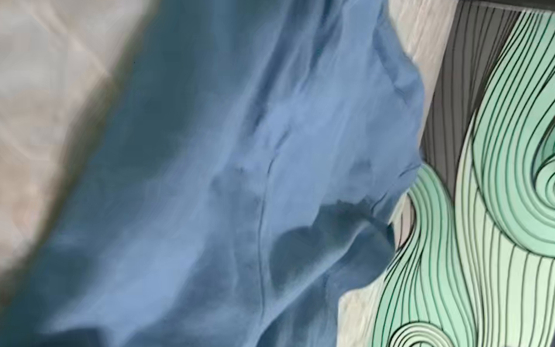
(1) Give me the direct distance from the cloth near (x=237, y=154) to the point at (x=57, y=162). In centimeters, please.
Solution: 5.2 centimetres
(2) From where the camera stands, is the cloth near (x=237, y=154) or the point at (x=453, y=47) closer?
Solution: The cloth near (x=237, y=154)
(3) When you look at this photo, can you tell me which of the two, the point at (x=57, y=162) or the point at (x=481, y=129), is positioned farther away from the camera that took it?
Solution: The point at (x=481, y=129)
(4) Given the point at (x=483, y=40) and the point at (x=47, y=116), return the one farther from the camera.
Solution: The point at (x=483, y=40)
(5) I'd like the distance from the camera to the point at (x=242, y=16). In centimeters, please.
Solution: 10.8 centimetres
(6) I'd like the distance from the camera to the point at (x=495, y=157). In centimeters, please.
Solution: 52.0 centimetres
